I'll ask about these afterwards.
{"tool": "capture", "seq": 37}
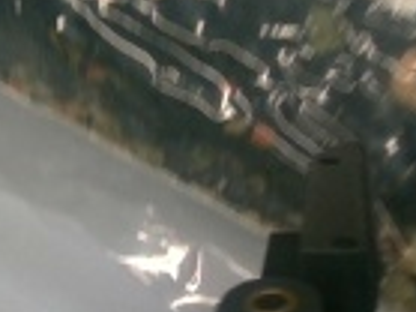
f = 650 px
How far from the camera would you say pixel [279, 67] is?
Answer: ~15.6 centimetres.
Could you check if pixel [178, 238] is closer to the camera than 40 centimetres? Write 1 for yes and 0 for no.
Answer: 1
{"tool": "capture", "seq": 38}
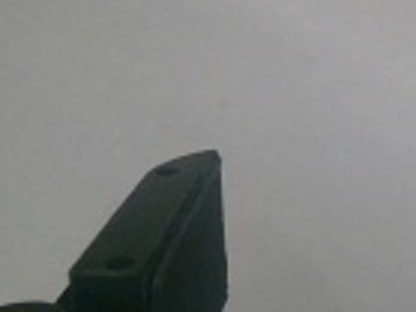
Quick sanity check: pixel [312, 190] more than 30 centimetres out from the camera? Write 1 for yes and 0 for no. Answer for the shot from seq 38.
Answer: 0
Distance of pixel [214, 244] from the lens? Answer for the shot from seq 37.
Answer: ~15.7 centimetres.
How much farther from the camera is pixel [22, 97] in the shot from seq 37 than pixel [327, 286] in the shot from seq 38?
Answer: 3.1 centimetres.
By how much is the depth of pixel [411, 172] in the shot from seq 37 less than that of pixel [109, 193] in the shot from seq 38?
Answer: 3.4 centimetres.
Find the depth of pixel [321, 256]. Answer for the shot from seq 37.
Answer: ~7.6 centimetres.
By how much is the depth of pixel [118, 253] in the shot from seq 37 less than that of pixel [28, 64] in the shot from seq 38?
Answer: 4.4 centimetres.
